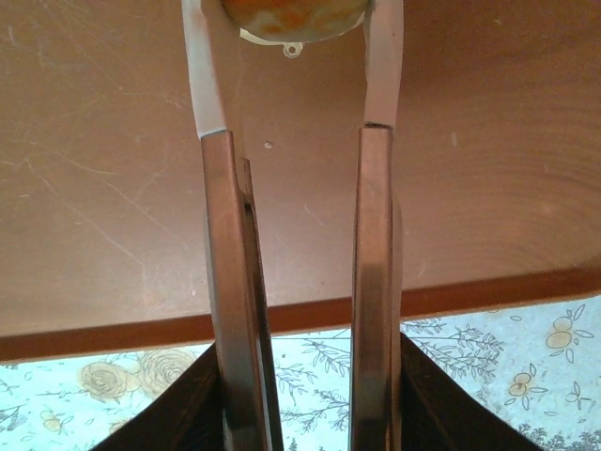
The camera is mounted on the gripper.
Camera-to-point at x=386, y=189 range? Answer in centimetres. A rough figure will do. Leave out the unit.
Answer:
7
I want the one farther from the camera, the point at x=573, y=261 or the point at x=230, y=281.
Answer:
point at x=573, y=261
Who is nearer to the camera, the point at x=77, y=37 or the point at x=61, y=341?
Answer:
point at x=77, y=37
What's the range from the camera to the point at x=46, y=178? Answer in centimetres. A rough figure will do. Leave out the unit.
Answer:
17
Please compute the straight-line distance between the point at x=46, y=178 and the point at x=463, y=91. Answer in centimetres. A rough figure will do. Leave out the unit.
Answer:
19
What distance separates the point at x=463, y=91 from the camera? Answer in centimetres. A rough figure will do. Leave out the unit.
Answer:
15
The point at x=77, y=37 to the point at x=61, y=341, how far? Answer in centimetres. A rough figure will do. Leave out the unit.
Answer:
15
